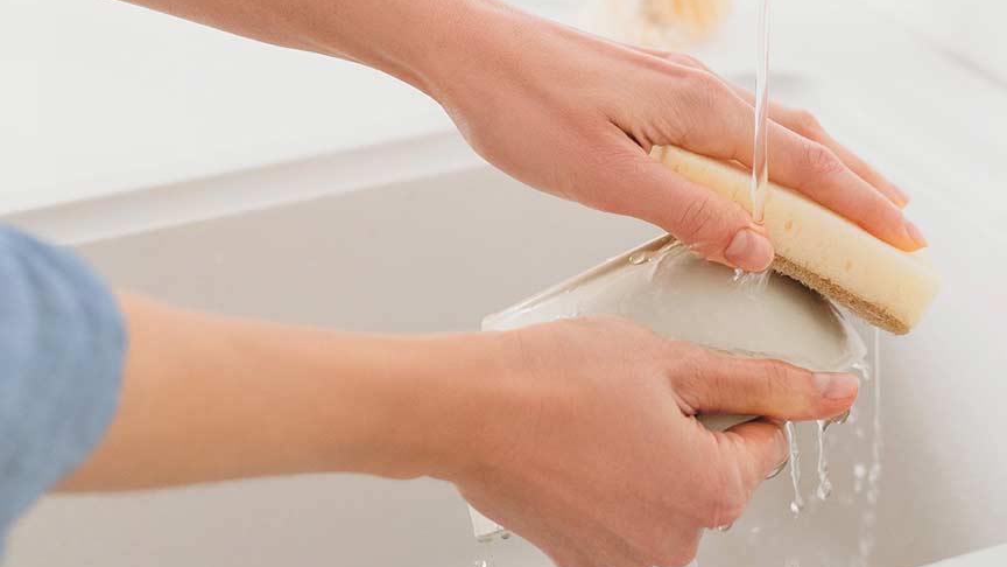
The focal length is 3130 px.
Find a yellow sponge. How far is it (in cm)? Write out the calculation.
Position in the image: (821, 245)
Endpoints: (656, 147), (924, 309)
Apparent size = √((924 - 656)² + (309 - 147)²) = 313 px
Actual size ≈ 9.4 cm
Depth = focal length × actual size / apparent size = 3130 × 9.4 / 313 = 94.0 cm
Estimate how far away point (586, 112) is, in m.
0.976
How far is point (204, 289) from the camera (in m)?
1.137
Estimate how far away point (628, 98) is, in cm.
97.9
